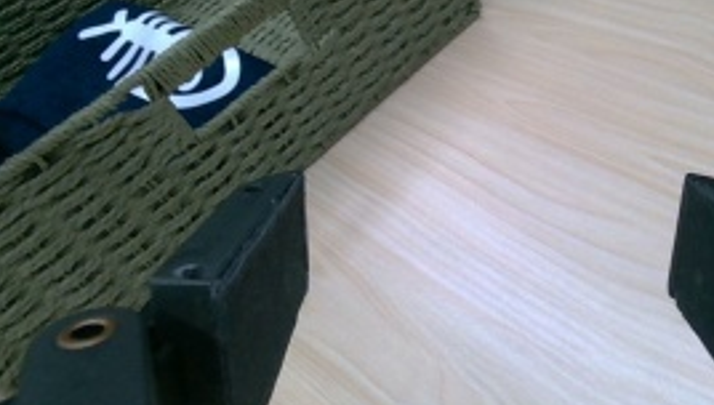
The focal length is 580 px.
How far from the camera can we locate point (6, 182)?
266 mm

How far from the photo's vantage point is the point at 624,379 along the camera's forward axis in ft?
0.833

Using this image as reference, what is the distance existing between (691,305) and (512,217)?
0.233 metres

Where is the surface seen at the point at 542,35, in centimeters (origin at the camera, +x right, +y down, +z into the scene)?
(13.4, -12.1, 40.1)

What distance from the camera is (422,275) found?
1.034 ft

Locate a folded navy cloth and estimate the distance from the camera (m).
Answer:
(99, 70), 0.429 m

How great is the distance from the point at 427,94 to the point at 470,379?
20.0cm

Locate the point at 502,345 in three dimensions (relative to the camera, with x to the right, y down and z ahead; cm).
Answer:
(7.1, 6.9, 28.0)

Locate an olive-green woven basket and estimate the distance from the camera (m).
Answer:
[310, 6], 0.327 m

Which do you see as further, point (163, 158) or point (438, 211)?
point (438, 211)

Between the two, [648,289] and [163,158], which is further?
[163,158]

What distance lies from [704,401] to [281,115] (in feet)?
0.864

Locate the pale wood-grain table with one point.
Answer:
(563,233)

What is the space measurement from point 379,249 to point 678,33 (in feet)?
0.832

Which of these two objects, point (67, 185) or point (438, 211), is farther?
point (438, 211)

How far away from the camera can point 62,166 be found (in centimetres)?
27.8

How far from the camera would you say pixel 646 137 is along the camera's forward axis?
0.325 meters

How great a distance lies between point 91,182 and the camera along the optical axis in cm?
29.1

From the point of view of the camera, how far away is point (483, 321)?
0.951 ft

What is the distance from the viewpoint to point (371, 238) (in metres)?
0.339
